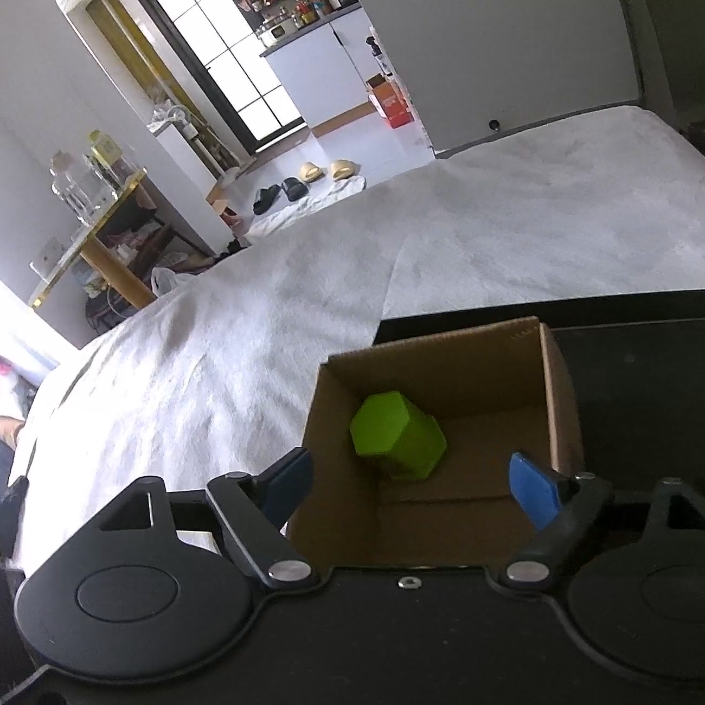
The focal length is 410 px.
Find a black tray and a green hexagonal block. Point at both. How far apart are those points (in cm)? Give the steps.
Black tray: at (670, 391), depth ≈ 24.7 cm
Green hexagonal block: at (399, 435), depth ≈ 25.1 cm
Difference across the image ≈ 19.6 cm
Depth difference = 25.1 - 24.7 = 0.4 cm
Distance = √(difference across the image² + depth difference²) = √(19.6² + 0.4²) = 19.6 cm
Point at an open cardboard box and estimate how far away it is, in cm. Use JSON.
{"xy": [559, 404], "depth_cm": 17.5}
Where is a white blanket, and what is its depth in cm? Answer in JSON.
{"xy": [507, 239], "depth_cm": 41.8}
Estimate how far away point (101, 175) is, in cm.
71.4
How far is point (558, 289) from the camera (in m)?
0.353
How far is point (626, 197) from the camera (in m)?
0.373
